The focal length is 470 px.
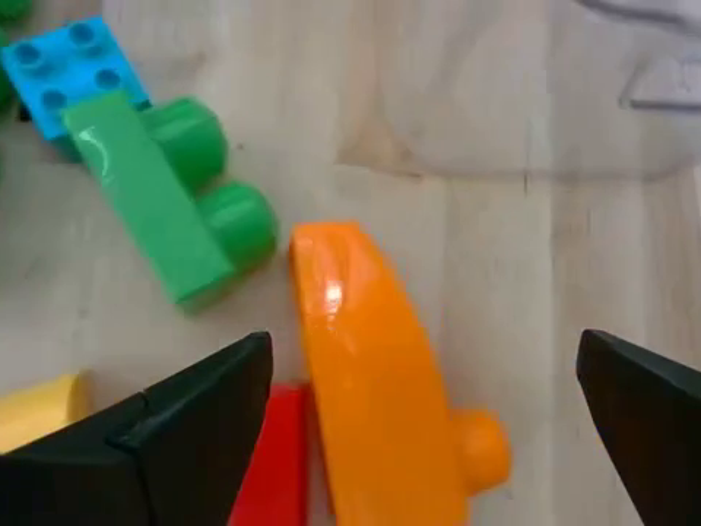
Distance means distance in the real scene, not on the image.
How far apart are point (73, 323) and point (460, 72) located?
16.7cm

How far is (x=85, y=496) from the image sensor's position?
0.051 metres

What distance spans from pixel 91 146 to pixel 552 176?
16.2 cm

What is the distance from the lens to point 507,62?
7.67 inches

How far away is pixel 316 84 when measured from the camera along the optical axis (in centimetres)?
18.0

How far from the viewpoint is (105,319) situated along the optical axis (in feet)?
0.508

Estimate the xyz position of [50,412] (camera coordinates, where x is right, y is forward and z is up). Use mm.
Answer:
(-84, 138, -42)

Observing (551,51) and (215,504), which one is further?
(551,51)

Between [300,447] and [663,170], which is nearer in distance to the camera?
[300,447]

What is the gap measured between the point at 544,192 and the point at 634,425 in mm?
122

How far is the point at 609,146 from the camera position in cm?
19.5

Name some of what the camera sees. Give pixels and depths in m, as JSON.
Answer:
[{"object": "red brick", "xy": [270, 456], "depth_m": 0.129}, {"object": "blue brick", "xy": [66, 66], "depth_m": 0.147}, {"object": "orange brick", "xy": [376, 383], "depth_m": 0.132}, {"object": "green brick", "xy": [178, 197], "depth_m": 0.134}]

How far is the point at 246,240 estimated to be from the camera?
0.143 m

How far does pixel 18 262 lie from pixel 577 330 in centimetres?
19.5

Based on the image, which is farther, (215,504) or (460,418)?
(460,418)

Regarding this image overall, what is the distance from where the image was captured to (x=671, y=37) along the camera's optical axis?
211 mm

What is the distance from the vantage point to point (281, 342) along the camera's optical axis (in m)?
0.162

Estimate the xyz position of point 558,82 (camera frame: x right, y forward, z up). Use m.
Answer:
(0.090, 0.197, 0.078)
